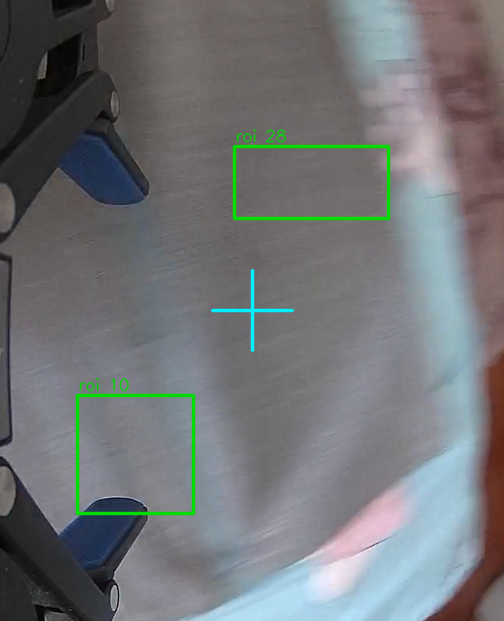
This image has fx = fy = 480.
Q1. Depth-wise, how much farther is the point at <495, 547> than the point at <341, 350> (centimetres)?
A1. 106.7 cm

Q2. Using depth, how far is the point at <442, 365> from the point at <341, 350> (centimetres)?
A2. 13.2 cm

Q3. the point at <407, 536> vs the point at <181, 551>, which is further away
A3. the point at <407, 536>

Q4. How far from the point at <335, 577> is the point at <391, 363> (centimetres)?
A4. 21.1 cm

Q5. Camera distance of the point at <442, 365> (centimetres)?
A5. 42.9 cm

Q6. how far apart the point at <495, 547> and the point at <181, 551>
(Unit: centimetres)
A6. 160.8 cm

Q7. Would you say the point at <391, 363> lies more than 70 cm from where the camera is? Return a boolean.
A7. false

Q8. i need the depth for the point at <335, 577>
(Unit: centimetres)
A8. 39.7 cm

